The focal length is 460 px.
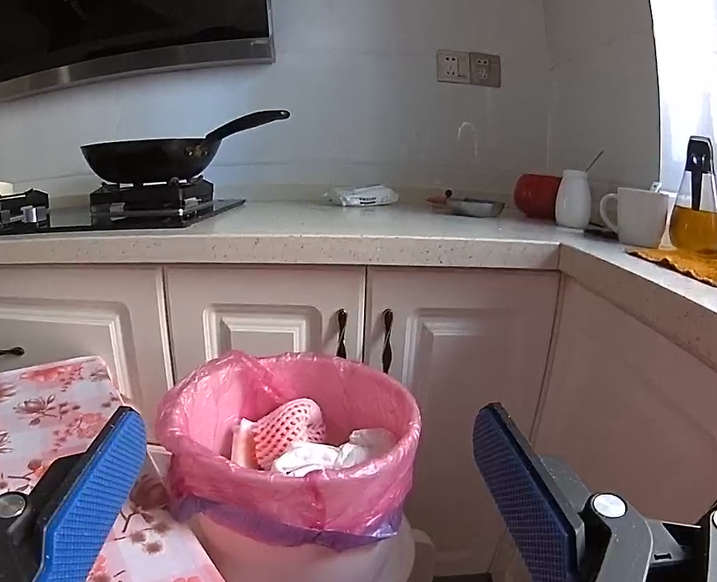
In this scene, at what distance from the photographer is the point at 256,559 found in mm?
337

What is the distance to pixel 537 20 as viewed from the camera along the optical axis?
41.50 inches

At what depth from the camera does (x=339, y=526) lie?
0.338 meters

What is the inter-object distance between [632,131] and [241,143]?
0.933 meters

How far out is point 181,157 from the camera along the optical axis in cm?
80.2

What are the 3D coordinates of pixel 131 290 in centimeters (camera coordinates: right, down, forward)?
(-34.3, -0.1, 63.5)

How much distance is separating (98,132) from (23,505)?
1324 millimetres

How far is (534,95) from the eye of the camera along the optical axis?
111.4 cm

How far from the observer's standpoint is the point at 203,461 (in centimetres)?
33.0

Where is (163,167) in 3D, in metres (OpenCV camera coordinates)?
(-0.373, -0.241, 0.805)

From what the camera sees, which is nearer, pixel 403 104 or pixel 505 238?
pixel 505 238

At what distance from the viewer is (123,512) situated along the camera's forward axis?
0.341m

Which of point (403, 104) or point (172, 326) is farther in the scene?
point (403, 104)

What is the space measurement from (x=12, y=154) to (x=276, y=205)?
92.9 centimetres

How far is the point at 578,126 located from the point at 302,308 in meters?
0.808

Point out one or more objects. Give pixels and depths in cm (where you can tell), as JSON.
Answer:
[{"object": "bin", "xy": [293, 469]}, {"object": "pink foam net", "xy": [285, 432]}, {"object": "pink bag", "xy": [345, 491], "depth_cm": 32.7}, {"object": "black wok", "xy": [152, 158], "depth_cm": 78.0}]

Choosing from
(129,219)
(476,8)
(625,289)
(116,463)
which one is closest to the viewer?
(116,463)

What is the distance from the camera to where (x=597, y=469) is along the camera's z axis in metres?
0.513
